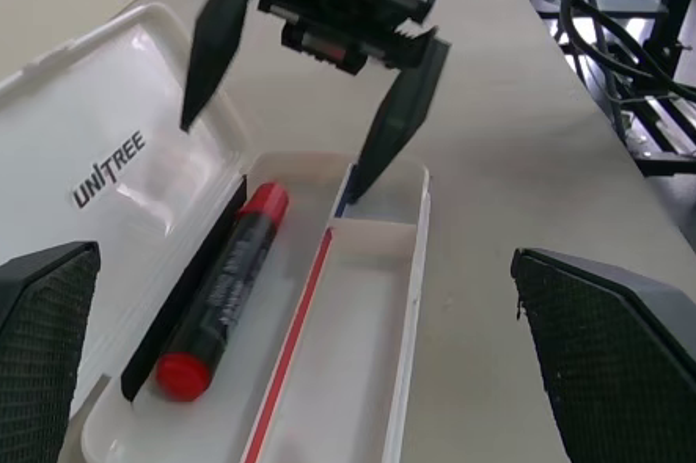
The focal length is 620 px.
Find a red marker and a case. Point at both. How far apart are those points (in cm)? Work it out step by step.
Red marker: at (187, 366), depth ≈ 20.7 cm
Case: at (71, 151), depth ≈ 22.3 cm
Difference in the image plane ≈ 8.6 cm
Depth difference = 22.3 − 20.7 = 1.6 cm
Distance = √(difference in the image plane² + depth difference²) = √(8.6² + 1.6²) = 8.7 cm
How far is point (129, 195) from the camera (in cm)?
24.3
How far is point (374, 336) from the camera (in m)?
0.232
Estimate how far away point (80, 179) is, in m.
0.223
